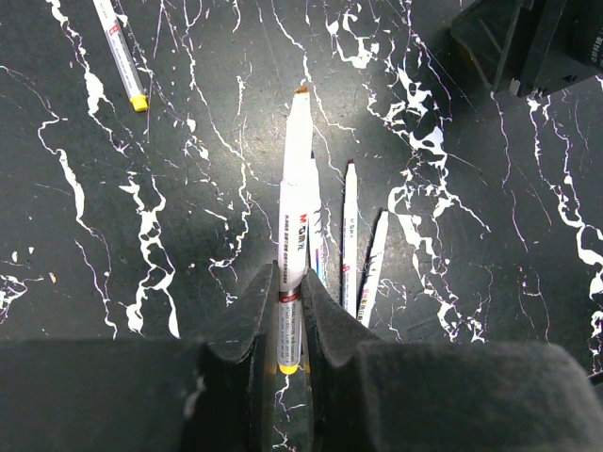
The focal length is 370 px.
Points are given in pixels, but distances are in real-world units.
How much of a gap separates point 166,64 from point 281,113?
0.086 metres

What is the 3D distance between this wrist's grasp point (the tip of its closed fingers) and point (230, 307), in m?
0.051

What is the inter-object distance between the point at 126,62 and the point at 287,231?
19.7 centimetres

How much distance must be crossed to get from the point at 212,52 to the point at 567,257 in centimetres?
32.8

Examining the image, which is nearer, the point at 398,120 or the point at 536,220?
the point at 398,120

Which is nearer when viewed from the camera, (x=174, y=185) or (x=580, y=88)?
(x=174, y=185)

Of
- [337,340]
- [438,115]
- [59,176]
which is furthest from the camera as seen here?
[438,115]

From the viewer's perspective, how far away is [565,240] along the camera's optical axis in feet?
1.005

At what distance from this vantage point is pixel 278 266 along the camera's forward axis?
140 mm

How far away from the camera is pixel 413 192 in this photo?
286mm

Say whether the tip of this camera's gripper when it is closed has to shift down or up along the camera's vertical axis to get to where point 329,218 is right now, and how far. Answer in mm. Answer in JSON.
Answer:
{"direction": "up", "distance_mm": 26}

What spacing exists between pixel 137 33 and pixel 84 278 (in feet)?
0.575

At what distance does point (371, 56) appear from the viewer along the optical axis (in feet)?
0.892

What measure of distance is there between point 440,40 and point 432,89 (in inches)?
1.44

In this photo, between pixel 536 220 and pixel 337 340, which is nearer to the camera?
pixel 337 340

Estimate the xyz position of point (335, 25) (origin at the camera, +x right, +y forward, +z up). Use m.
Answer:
(0.030, 0.267, 0.147)

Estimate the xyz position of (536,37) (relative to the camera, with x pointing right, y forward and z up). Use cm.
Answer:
(12.5, 18.9, 9.9)

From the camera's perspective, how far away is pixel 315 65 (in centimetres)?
26.8

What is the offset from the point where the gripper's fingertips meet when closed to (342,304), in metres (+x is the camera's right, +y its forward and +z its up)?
(0.038, 0.136, -0.040)

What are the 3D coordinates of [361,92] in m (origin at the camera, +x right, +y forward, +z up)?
(0.049, 0.274, 0.101)

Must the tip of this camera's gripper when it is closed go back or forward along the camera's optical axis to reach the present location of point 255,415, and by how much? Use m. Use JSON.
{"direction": "back", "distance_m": 0.074}

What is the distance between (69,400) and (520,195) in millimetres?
337

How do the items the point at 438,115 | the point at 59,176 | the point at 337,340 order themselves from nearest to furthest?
the point at 337,340
the point at 59,176
the point at 438,115

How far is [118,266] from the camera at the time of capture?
0.870ft

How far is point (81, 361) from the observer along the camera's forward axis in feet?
0.109

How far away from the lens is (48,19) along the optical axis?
24.4cm

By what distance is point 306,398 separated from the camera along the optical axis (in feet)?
0.959
